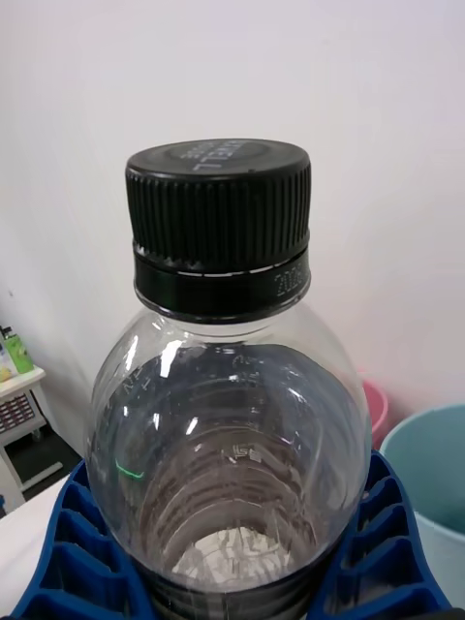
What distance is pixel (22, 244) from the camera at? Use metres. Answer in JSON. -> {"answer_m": 1.416}
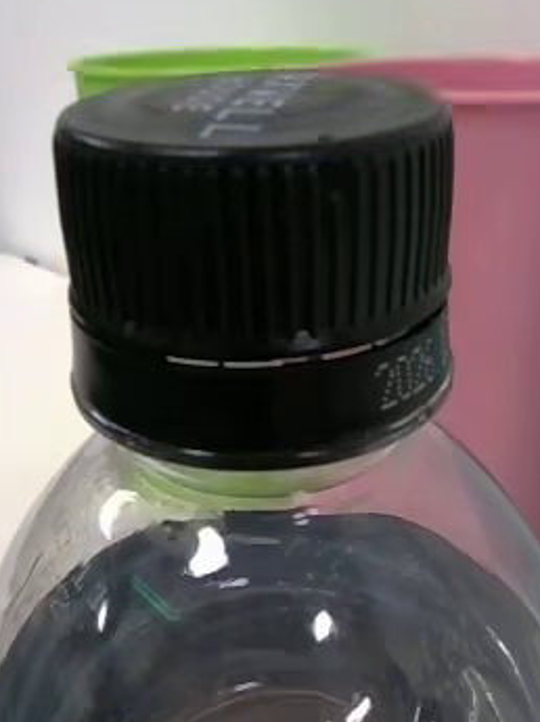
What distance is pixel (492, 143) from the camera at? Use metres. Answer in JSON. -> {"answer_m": 0.271}
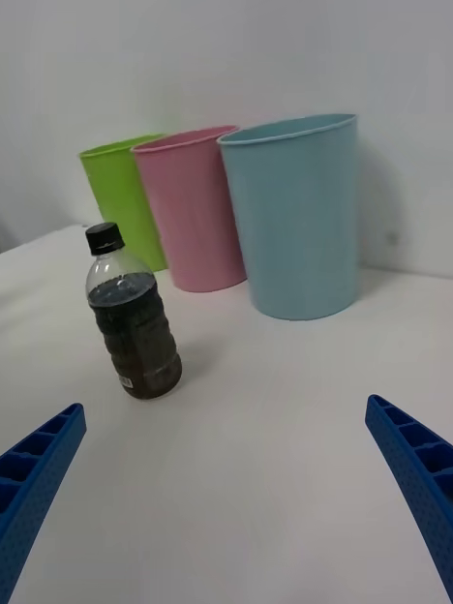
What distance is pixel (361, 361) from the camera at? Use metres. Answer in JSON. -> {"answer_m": 0.397}
